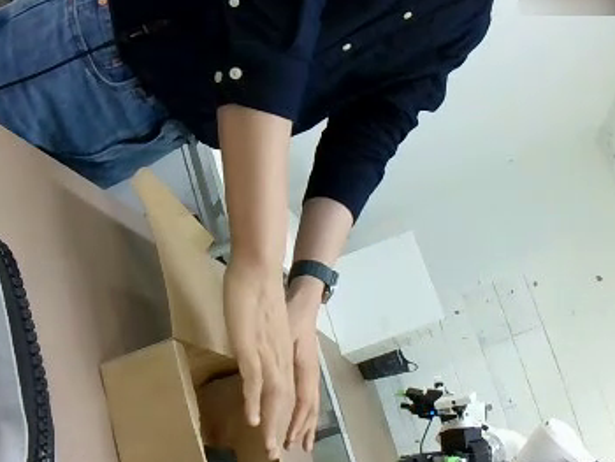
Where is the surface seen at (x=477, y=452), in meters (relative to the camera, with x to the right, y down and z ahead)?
(0.288, 0.363, 0.993)

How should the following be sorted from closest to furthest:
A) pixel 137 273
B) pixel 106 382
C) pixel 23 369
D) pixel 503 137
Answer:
pixel 23 369 < pixel 106 382 < pixel 137 273 < pixel 503 137

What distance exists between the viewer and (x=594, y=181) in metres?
3.432

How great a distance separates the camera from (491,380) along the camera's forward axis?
3266 mm

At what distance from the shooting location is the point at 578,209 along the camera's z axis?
340.8 centimetres

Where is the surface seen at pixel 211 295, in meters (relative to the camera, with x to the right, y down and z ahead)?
(-0.110, 0.075, 0.729)

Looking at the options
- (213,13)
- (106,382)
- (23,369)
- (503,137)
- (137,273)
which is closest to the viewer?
(23,369)

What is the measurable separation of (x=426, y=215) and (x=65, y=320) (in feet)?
10.284

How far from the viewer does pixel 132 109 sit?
0.778 m

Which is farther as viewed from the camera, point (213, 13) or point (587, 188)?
point (587, 188)

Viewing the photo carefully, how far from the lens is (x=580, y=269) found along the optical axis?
10.894ft

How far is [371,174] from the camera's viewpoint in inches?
34.37

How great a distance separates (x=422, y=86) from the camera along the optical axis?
0.883 meters

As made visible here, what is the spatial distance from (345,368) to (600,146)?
2.182 metres

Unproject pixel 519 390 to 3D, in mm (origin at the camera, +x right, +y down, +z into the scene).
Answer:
(1147, 834, 3221)

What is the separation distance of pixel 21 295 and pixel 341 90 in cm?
57.2

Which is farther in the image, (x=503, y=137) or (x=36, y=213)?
(x=503, y=137)

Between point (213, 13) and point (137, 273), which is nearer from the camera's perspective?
point (213, 13)

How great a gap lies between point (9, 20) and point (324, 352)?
162.1 centimetres

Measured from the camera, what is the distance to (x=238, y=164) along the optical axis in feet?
1.995

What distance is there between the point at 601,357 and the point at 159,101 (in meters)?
3.100

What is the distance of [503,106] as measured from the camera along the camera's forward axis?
2.984 m

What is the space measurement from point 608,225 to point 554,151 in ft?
1.715
